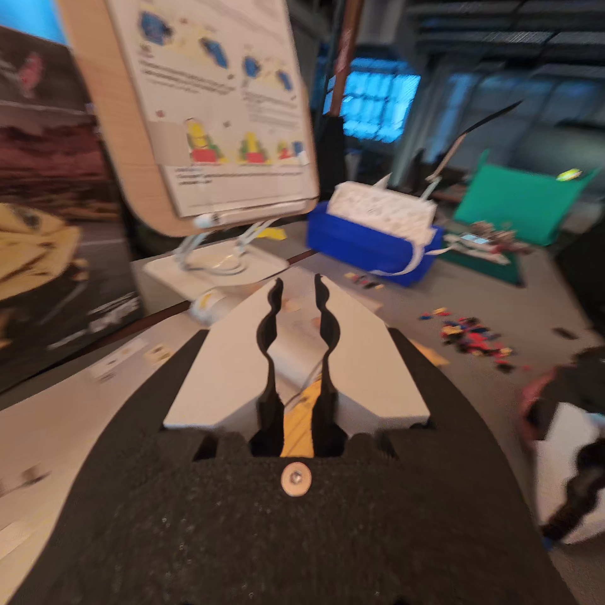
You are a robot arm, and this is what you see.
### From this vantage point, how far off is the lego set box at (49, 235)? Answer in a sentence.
Looking through the camera, the lego set box at (49, 235) is about 22.1 cm away.

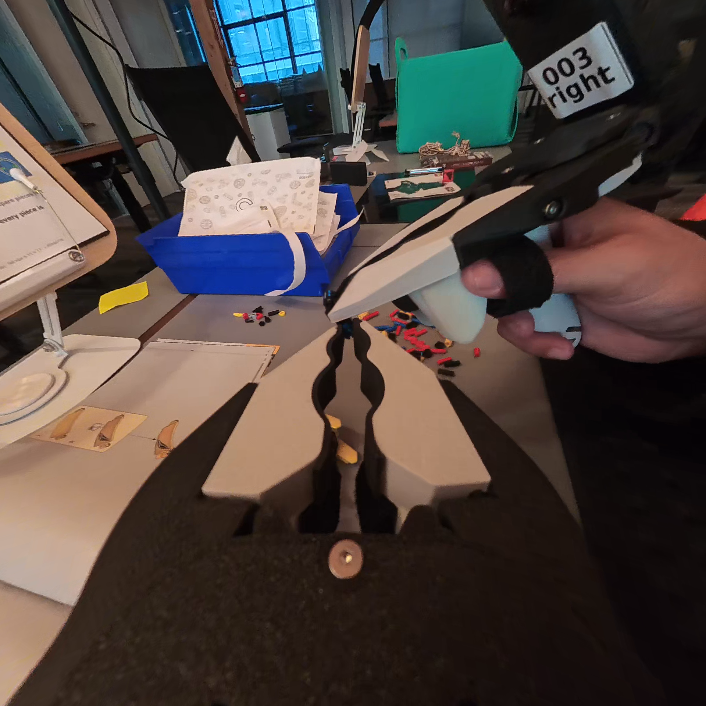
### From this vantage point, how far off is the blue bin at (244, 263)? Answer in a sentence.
Looking through the camera, the blue bin at (244, 263) is about 42.9 cm away.

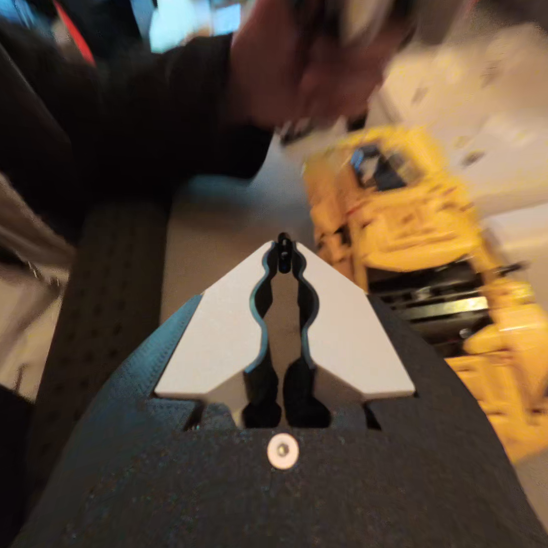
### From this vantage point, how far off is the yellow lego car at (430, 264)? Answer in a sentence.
Looking through the camera, the yellow lego car at (430, 264) is about 15.2 cm away.

